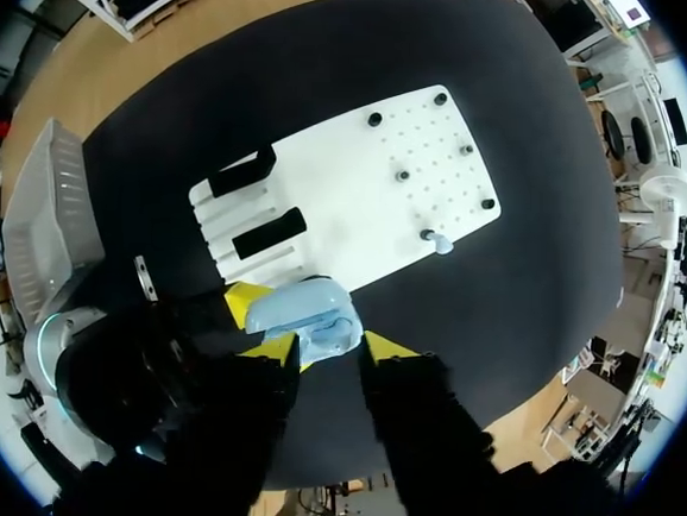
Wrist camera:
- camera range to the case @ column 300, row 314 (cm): 10.1
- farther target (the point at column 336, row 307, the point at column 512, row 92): point at column 512, row 92
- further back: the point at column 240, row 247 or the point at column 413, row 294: point at column 413, row 294
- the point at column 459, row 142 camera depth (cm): 22.4
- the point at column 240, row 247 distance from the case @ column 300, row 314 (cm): 12.7
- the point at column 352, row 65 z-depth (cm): 21.0
